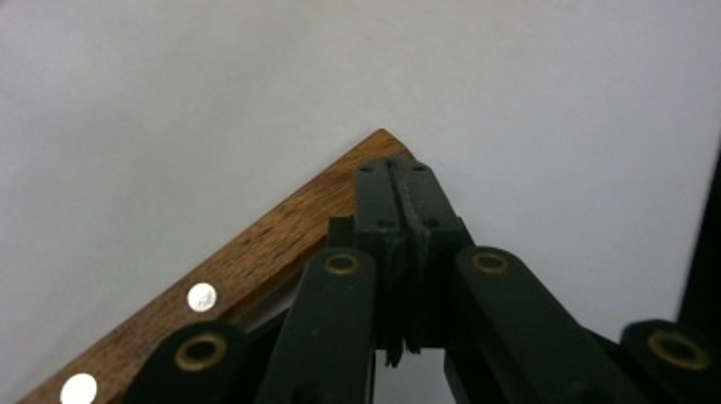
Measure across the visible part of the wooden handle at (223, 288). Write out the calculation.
Actual size ≈ 1.3 cm
Endpoints: (203, 261), (242, 312)
Size in pixels = √((242 − 203)² + (312 − 261)²) = 64 px
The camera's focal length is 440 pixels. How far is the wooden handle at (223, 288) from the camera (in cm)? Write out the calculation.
Distance = focal length × actual size ÷ size in pixels = 440 × 1.3 ÷ 64 = 8.9 cm
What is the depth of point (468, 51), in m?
0.14
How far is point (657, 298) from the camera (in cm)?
11.1
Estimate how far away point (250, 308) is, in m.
0.09
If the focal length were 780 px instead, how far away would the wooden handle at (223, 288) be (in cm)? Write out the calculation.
Distance = focal length × actual size ÷ size in pixels = 780 × 1.3 ÷ 64 = 15.8 cm
